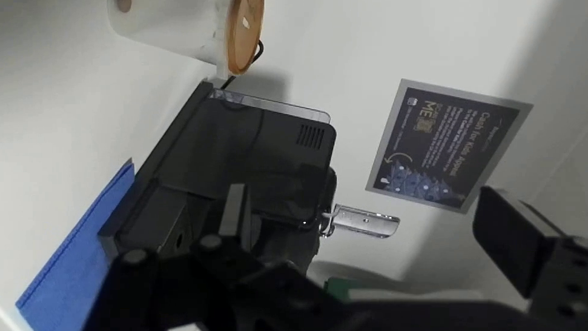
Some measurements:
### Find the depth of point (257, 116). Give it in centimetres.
approximately 68.5 cm

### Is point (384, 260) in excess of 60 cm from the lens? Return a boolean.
true

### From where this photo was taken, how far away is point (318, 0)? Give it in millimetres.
approximately 759 mm

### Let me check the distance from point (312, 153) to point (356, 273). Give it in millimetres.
approximately 801 mm

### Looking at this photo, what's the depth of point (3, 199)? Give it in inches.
approximately 14.1 in

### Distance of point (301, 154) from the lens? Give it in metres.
approximately 0.631 m

